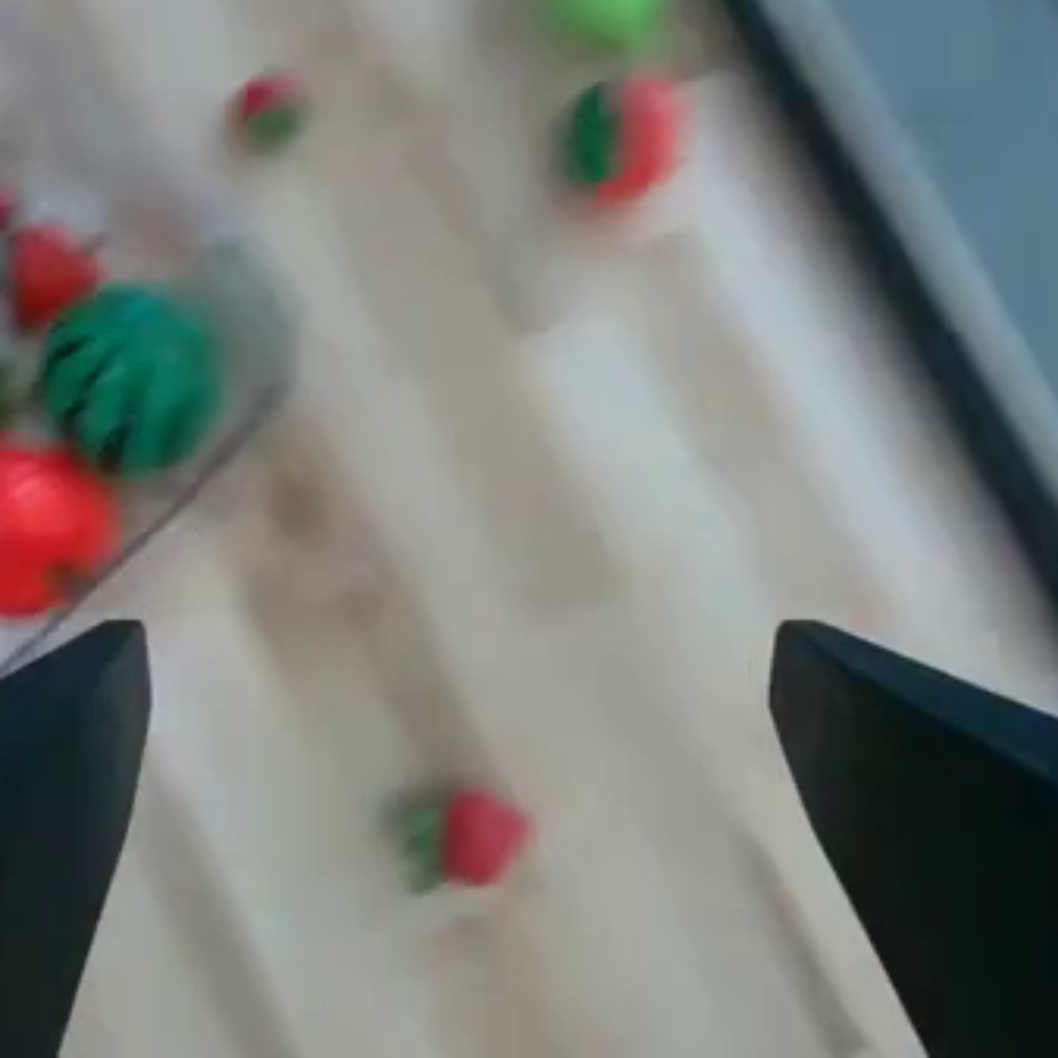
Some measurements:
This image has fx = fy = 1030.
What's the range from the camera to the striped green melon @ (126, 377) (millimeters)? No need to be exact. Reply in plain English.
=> Maybe 309 millimetres.
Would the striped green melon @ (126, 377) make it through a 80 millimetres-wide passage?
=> yes
